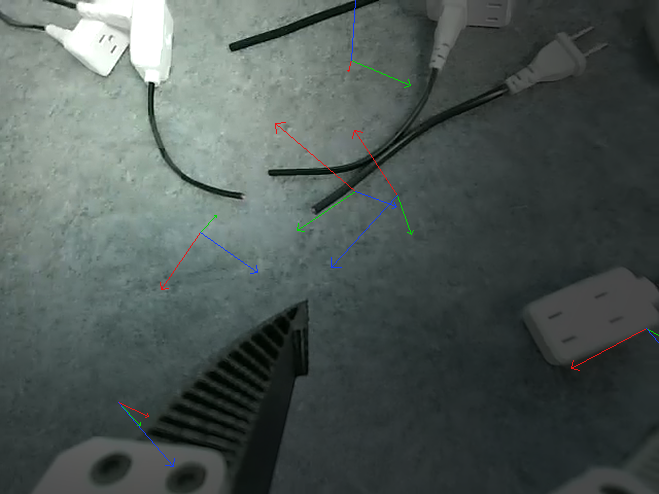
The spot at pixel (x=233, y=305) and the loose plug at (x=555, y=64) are 22 centimetres apart.
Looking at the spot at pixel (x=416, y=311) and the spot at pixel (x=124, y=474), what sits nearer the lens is the spot at pixel (x=124, y=474).
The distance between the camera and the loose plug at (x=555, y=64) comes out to 25 centimetres.
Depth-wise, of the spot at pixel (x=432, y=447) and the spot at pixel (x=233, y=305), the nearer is the spot at pixel (x=432, y=447).
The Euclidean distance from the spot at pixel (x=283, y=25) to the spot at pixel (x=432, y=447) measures 27 centimetres.
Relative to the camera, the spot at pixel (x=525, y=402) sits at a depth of 22 centimetres.
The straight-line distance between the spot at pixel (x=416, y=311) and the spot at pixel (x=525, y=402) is 7 centimetres.
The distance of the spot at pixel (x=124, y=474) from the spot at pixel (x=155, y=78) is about 30 centimetres.
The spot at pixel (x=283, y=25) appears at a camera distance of 32 centimetres.
